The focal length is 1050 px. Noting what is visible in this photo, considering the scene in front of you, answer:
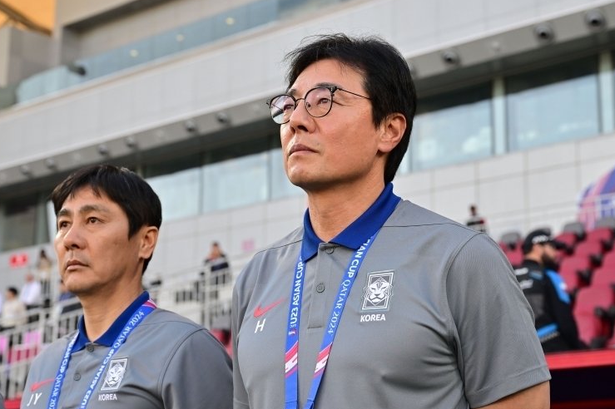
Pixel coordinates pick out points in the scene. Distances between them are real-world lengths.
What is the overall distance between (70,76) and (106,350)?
19676 millimetres

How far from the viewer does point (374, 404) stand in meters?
2.21

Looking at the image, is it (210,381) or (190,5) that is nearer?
(210,381)

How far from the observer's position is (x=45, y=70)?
2522 cm

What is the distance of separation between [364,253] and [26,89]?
2173cm

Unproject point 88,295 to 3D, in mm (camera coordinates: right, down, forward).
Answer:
(-655, 273, 3144)

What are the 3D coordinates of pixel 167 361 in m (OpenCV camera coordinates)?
(-0.39, 0.44, 2.92)

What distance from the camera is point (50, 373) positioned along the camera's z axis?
10.4ft

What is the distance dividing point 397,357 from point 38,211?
2214 cm

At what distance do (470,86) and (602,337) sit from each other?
32.9 ft

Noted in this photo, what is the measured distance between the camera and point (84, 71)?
856 inches

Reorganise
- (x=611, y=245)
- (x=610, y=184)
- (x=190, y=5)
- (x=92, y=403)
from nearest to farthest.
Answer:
1. (x=92, y=403)
2. (x=611, y=245)
3. (x=610, y=184)
4. (x=190, y=5)

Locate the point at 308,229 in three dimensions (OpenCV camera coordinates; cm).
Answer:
(0, 6, 256)

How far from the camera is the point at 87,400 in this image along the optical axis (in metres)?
2.90

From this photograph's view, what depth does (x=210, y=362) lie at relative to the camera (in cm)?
296

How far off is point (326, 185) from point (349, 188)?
0.06m

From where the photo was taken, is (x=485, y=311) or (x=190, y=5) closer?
(x=485, y=311)

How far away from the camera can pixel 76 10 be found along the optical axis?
964 inches

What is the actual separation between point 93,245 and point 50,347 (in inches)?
17.1

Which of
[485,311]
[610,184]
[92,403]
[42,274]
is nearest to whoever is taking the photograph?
[485,311]

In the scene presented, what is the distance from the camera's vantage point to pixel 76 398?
116 inches

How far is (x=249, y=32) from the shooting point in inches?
771

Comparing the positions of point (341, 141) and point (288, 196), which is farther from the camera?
point (288, 196)
